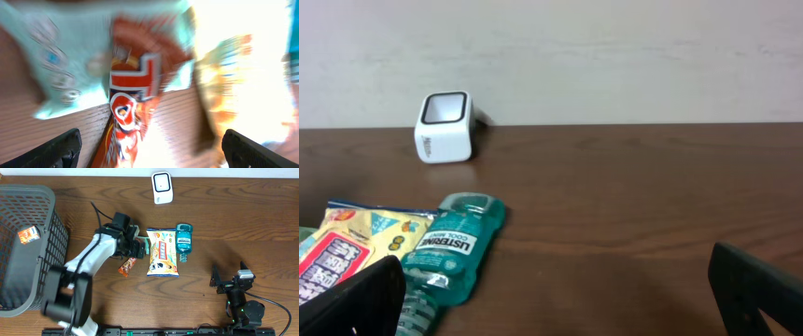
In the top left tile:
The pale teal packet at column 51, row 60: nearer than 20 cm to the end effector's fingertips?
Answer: yes
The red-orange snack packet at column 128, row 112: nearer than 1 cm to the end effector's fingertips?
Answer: no
